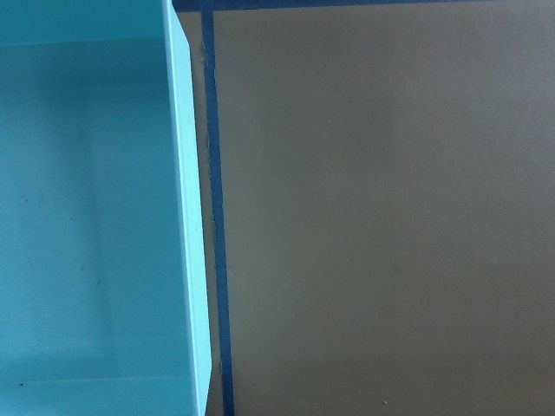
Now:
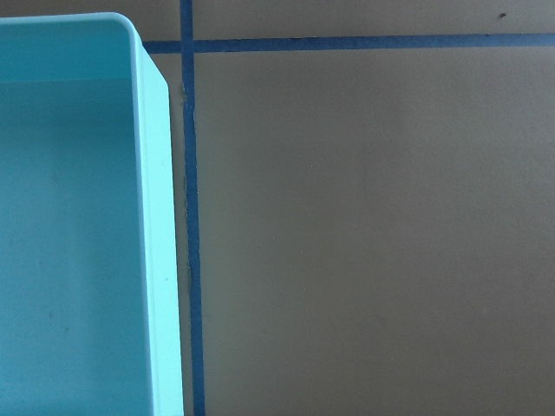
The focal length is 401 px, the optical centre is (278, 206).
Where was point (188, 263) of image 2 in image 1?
[212, 218]
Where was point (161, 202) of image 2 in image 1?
[189, 155]
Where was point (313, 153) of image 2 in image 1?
[331, 109]
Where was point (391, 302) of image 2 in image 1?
[406, 252]
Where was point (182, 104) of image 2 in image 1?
[203, 62]
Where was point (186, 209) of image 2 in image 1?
[209, 165]
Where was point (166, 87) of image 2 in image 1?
[188, 45]
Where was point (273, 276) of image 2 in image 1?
[294, 228]
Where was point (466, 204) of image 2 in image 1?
[478, 156]
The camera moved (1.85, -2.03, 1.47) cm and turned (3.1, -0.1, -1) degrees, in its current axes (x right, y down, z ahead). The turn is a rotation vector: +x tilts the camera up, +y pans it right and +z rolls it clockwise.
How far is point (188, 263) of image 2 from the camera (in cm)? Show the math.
Same point in image 1: (212, 218)
Lens distortion: small
Without the rotation = (212, 218) rotated by (-3.1, 0.1, 1) degrees = (212, 239)
Disparity in x = 212 - 188 = 24 px
Pixels from centre = 212 - 278 = -66 px
Depth = (focal length · move right - pixels from centre · move ahead) / disparity = (401 · 1.85 - (-66) · 1.47) / 24 = (741.85 - (-97.02)) / 24 = 838.87 / 24 = 35.0 cm
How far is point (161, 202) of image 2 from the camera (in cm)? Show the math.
Same point in image 1: (189, 155)
Lens distortion: small
Without the rotation = (189, 155) rotated by (-3.1, 0.1, 1) degrees = (191, 175)
Disparity in x = 191 - 161 = 30 px
Pixels from centre = 191 - 278 = -87 px
Depth = (focal length · move right - pixels from centre · move ahead) / disparity = (401 · 1.85 - (-87) · 1.47) / 30 = (741.85 - (-127.89)) / 30 = 869.74 / 30 = 29.0 cm
